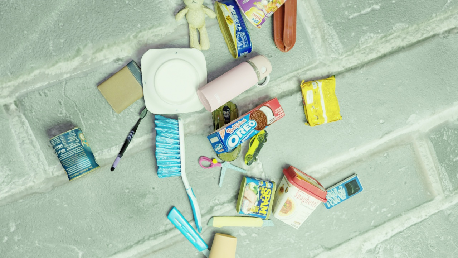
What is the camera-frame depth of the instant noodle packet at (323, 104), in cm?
88.8
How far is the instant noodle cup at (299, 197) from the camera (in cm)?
86.0
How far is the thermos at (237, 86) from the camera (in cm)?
83.7
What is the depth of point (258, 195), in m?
0.840
